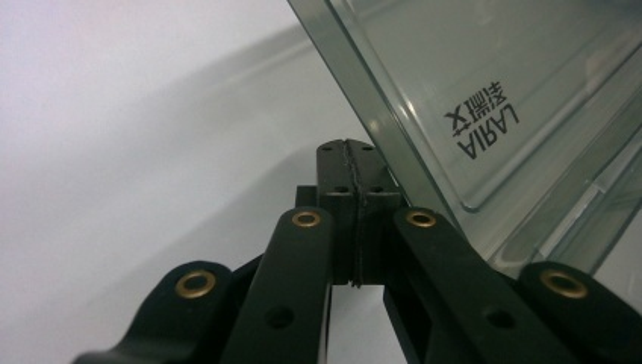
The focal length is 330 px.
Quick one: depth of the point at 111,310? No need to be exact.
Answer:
87 millimeters
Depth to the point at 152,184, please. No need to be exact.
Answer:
100 millimeters
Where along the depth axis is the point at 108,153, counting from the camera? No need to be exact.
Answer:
100 millimeters
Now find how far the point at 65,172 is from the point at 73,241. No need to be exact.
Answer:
21 millimeters
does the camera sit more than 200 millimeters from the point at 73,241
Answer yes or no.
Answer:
no
